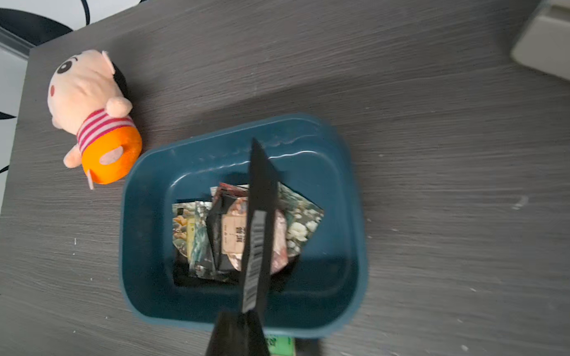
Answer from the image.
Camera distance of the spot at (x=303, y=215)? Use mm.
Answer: 286
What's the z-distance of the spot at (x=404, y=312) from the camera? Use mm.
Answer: 256
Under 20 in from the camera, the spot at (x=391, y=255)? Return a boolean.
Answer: true
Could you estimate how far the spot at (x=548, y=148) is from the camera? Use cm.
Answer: 24.1
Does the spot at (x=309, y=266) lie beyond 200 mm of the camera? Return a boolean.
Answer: true
